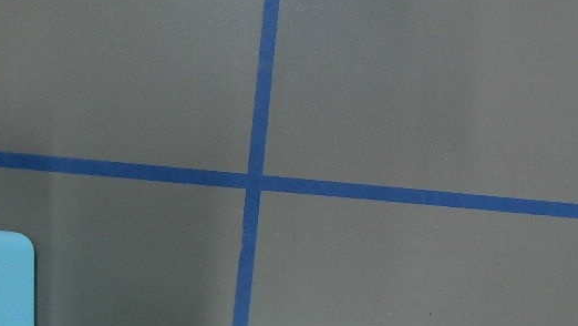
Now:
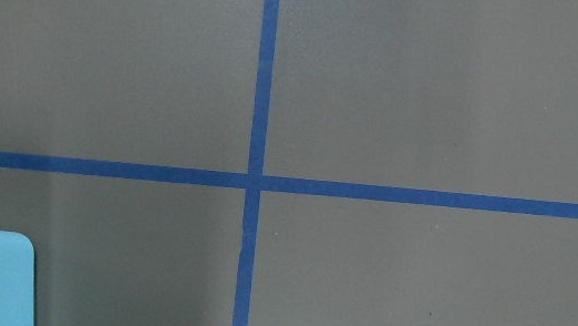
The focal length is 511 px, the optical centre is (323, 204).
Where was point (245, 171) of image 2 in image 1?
[245, 171]
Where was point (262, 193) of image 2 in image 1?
[263, 193]
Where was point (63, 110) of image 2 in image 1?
[64, 110]
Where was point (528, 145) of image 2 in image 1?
[529, 145]
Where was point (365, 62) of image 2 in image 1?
[366, 62]
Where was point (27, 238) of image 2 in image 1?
[27, 238]
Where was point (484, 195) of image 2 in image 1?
[484, 195]
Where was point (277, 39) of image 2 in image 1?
[277, 39]
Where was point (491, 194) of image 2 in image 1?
[491, 194]
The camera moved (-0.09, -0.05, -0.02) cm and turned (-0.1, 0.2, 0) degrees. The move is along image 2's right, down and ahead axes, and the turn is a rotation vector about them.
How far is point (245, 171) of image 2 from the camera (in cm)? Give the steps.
Match in image 1: (245, 171)
Lens distortion: small
With the camera's turn undone = (245, 171) rotated by (0.1, -0.2, 0) degrees = (243, 170)
Disparity in x = 243 - 245 = -2 px, too small to triangulate
Estimated depth: about 34.3 cm
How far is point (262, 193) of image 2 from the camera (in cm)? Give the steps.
Match in image 1: (263, 193)
Lens distortion: small
With the camera's turn undone = (263, 193) rotated by (0.1, -0.2, 0) degrees = (261, 192)
Disparity in x = 261 - 262 = -1 px, too small to triangulate
Estimated depth: about 34.4 cm
